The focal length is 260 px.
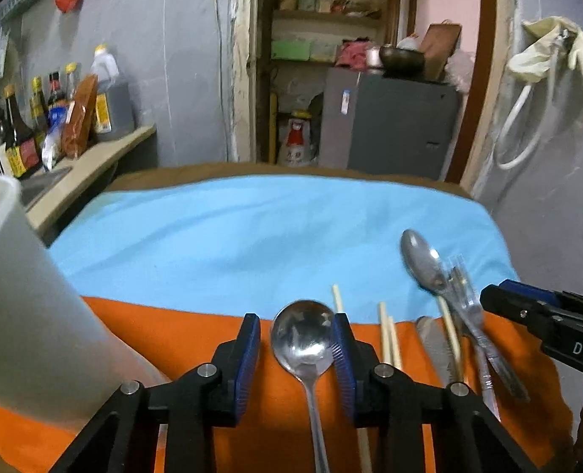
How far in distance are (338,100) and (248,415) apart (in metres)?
1.194

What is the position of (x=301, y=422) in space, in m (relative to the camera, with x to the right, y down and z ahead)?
(0.005, 0.096, 0.109)

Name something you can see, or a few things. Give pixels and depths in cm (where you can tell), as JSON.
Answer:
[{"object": "white cup", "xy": [8, 292]}, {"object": "grey cabinet", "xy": [393, 123], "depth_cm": 91.9}, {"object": "steel round-bowled spoon", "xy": [304, 342], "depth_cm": 13.6}, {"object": "orange cloth", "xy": [190, 346], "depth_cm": 13.7}, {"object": "counter", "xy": [93, 161], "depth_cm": 39.4}]

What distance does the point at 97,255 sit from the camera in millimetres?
175

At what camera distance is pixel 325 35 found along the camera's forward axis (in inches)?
55.95

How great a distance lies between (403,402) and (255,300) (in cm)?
12.0

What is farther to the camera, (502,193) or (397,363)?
(502,193)

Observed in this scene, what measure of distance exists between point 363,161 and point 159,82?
2.688ft

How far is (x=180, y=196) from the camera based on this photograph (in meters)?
0.232

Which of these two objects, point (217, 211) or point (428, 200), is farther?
point (428, 200)

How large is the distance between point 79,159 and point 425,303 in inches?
26.25

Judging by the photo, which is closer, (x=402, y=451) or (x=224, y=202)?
(x=402, y=451)

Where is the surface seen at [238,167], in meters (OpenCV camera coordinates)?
(-0.058, -0.076, 0.274)

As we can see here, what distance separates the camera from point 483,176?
2.139ft

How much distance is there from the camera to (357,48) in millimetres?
1212

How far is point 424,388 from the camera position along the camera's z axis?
67 millimetres

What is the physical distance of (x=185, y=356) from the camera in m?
0.131

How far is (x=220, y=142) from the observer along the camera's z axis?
618 millimetres
